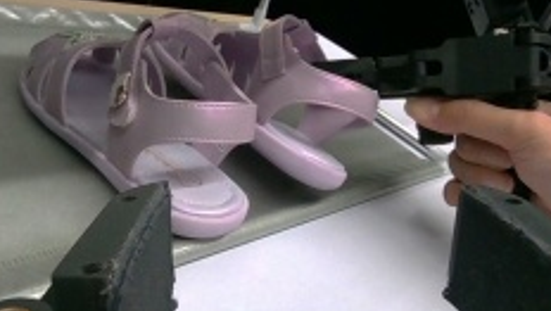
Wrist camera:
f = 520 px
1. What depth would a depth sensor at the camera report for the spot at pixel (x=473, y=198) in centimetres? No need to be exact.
10 centimetres
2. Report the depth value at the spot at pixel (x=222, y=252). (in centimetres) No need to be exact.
24 centimetres
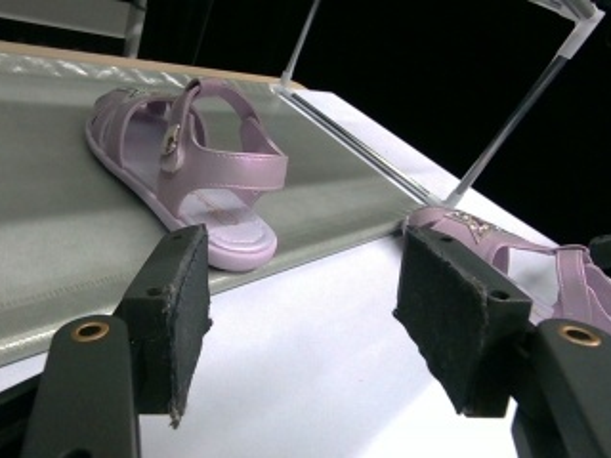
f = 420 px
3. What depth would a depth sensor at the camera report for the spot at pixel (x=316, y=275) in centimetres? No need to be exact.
26 centimetres
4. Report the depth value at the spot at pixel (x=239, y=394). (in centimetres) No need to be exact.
17 centimetres
